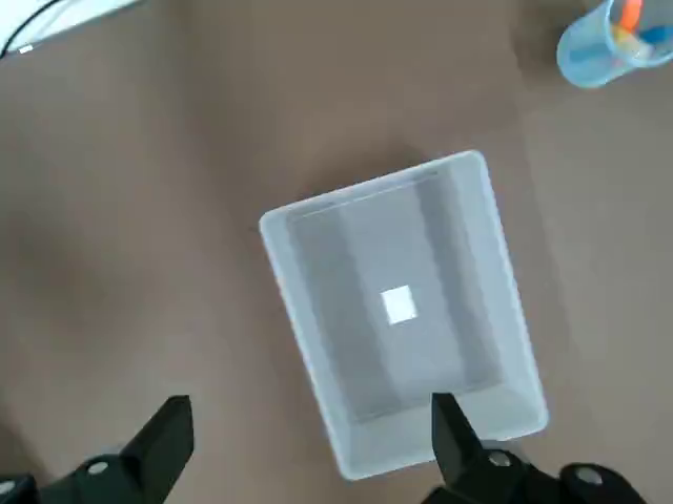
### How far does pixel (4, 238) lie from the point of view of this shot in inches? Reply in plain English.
Pixel (4, 238) appears at a camera distance of 21.0in.

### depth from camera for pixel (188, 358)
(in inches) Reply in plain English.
Relative to the camera, pixel (188, 358) sits at a depth of 21.7in.

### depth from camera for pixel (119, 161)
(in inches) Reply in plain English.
Relative to the camera, pixel (119, 161) sits at a depth of 20.4in.

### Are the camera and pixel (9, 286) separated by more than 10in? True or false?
True

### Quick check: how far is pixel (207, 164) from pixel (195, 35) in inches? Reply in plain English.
The actual distance between pixel (207, 164) and pixel (195, 35) is close to 6.2in.

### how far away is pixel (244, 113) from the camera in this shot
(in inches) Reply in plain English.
Relative to the camera, pixel (244, 113) sits at a depth of 19.9in.

